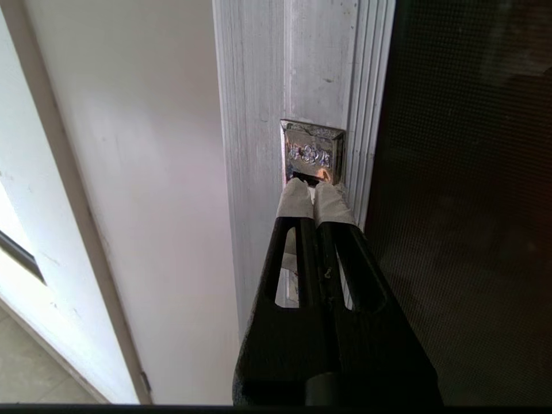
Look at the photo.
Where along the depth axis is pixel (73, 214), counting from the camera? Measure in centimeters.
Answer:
82.5cm
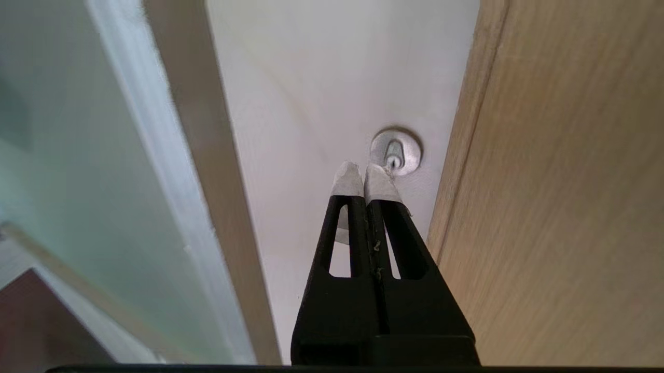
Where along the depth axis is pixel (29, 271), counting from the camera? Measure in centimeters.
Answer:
62.5cm
